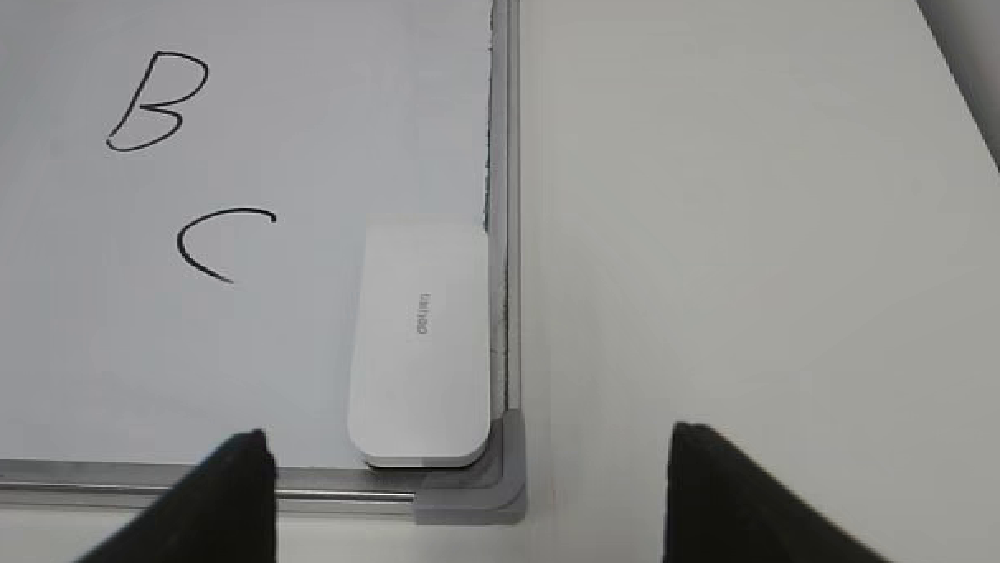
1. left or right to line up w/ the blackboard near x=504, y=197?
Looks like right.
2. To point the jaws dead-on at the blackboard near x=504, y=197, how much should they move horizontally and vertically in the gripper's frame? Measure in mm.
You'd move 27 millimetres to the right and 55 millimetres down.
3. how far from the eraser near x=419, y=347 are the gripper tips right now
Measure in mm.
249 millimetres away.
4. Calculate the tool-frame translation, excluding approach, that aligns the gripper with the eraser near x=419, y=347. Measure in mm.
To line the gripper up with the eraser near x=419, y=347 in its own frame, it should move 18 millimetres to the left and 93 millimetres down.
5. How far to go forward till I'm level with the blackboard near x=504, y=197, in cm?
Approximately 34.2 centimetres.
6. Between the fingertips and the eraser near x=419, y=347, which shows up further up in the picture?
In the picture, the eraser near x=419, y=347 appears further up.
